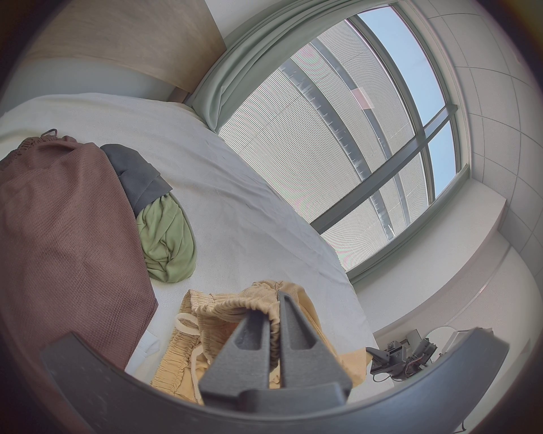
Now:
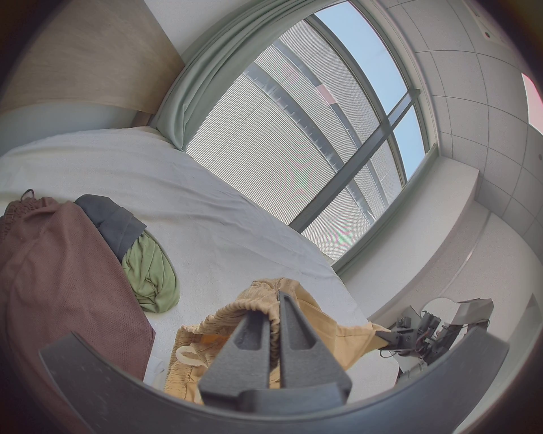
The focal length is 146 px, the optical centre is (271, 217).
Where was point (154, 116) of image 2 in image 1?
[191, 95]
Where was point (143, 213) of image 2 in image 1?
[170, 176]
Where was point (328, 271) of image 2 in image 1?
[343, 278]
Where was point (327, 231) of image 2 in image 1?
[344, 239]
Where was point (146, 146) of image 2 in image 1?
[180, 120]
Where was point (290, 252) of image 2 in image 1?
[310, 250]
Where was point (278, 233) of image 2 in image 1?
[299, 229]
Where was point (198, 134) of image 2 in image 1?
[233, 118]
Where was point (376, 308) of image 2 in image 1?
[382, 326]
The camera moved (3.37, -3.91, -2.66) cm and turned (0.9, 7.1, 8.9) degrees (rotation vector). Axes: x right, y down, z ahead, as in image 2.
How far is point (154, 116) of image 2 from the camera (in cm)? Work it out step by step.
Same point in image 1: (191, 95)
Lens distortion: too large to triangulate
Depth by eye ≈ 68.3 cm
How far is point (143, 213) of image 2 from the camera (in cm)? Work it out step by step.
Same point in image 1: (170, 176)
Lens distortion: too large to triangulate
Depth by eye ≈ 29.0 cm
